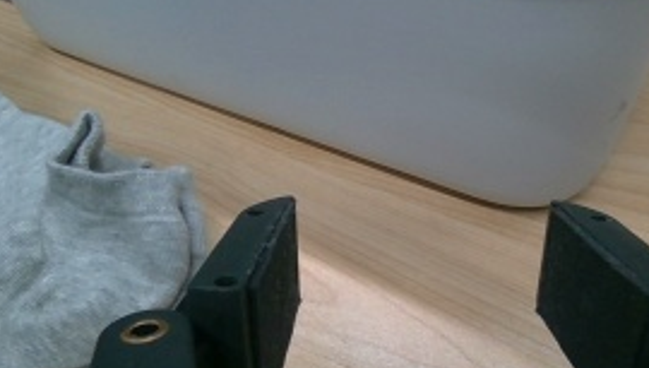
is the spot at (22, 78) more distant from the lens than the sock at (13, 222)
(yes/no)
Yes

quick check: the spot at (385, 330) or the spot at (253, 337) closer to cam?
The spot at (253, 337)

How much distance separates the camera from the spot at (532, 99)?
13.7 centimetres

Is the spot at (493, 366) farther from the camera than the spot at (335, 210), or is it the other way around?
The spot at (335, 210)

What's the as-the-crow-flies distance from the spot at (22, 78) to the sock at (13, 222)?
12.5 centimetres

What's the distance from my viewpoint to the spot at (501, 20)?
12.6 centimetres

